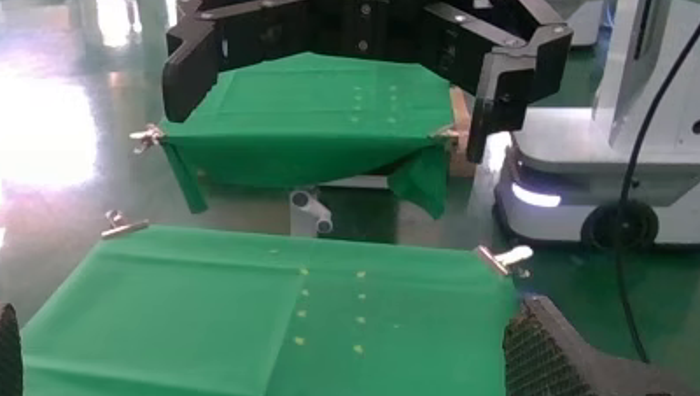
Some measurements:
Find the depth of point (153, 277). It's about 96.5 cm away.
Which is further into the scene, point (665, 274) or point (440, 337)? My answer is point (665, 274).
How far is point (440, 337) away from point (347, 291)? Around 13.6 cm, point to point.
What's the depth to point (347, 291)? 99.3 cm from the camera.
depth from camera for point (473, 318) The camera is 97.2 cm from point (473, 318).
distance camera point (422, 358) Roughly 88.8 cm.
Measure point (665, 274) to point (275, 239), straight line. The distance is about 85.1 cm.
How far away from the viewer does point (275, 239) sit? It's about 108.7 cm away.
